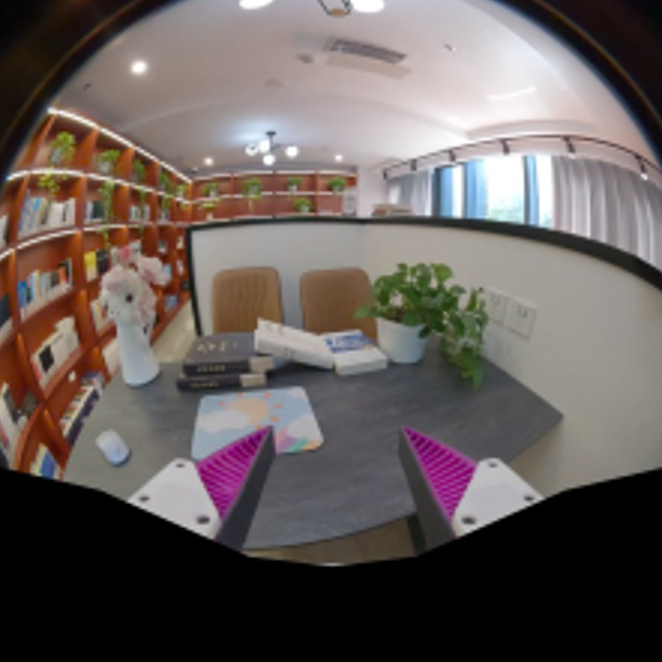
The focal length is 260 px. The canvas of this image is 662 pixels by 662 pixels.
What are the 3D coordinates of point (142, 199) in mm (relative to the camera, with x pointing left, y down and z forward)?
(2159, -1495, 2084)

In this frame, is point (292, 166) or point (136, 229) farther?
point (292, 166)

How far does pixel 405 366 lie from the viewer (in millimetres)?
715

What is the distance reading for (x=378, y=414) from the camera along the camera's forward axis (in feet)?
1.752

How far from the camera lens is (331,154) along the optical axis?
3417 millimetres

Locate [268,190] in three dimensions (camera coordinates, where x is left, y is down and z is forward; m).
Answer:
(1.132, -2.519, 4.119)

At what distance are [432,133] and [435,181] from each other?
1235mm

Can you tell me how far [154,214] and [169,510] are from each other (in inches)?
139.75

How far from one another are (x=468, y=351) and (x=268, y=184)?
181.54 inches

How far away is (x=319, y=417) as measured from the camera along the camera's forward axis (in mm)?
524

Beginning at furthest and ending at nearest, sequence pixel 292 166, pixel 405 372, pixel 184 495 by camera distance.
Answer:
1. pixel 292 166
2. pixel 405 372
3. pixel 184 495

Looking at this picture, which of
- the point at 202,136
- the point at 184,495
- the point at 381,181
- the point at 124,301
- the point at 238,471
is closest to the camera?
the point at 184,495

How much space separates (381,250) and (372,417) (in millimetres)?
1115

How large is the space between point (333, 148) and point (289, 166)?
47.41 inches

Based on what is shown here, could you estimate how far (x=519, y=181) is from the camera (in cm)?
180.2

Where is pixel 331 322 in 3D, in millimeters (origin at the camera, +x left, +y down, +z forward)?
(0, -47, 1354)

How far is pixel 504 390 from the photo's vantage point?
0.578 m

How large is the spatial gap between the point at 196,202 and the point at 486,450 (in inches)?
202.01

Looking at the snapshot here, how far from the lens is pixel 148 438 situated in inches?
16.07

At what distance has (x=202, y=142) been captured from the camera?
7.497 feet

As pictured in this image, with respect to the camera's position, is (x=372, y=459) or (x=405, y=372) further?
(x=405, y=372)

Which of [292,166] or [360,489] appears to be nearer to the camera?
[360,489]

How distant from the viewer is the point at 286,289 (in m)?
1.638
